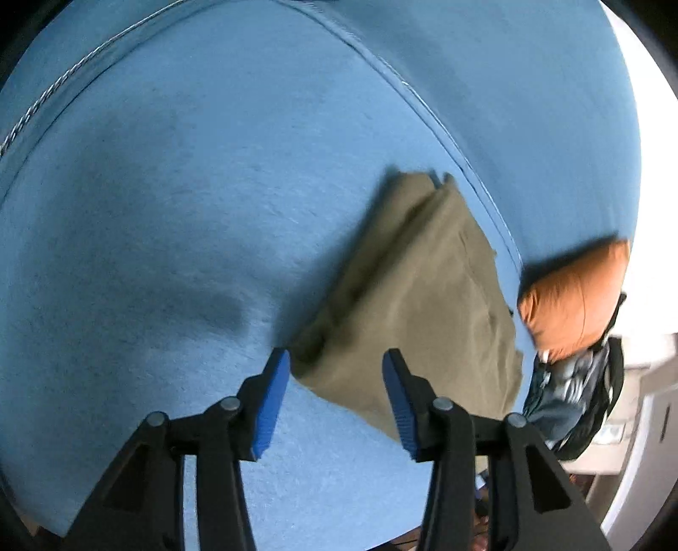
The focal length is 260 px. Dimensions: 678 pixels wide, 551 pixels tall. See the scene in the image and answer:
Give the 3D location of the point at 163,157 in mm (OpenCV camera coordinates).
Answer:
(-102, -78, 117)

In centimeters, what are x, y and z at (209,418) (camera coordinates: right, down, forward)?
(-3.8, 4.0, 6.7)

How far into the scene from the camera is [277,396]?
0.313 ft

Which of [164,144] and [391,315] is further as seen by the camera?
[391,315]

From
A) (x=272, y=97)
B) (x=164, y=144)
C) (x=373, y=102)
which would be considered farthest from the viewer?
(x=373, y=102)

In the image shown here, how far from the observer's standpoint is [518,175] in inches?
13.79

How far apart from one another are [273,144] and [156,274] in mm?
117

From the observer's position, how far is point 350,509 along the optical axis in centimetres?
18.3

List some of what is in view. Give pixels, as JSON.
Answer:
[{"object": "orange cushion", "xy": [576, 297]}]

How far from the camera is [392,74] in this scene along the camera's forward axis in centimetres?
24.7

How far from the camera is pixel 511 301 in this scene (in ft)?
1.557

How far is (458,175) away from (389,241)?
0.223 metres

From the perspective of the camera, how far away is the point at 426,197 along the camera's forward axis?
238 millimetres

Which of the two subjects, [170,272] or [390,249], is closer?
[170,272]

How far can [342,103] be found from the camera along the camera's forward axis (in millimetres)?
202

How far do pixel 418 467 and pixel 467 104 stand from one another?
49.1 cm

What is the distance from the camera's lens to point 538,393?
0.780m

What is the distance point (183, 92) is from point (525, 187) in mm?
528
